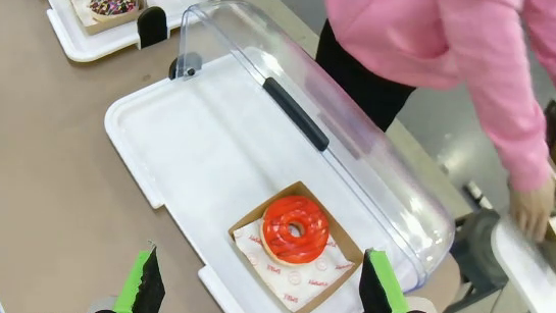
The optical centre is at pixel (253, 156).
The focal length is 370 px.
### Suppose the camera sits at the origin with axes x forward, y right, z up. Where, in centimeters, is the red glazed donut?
(47.9, 6.0, -7.2)

